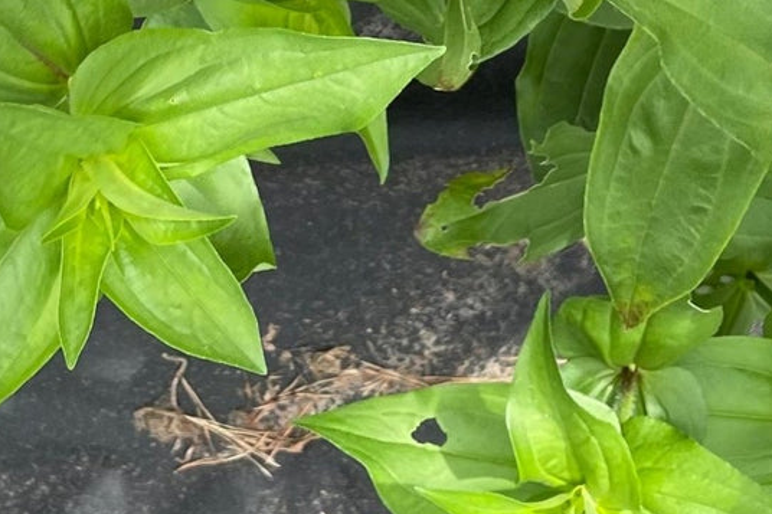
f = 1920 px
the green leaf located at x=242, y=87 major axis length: 86 mm.
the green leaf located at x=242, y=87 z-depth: 452 mm.
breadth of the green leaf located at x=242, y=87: 29 mm.
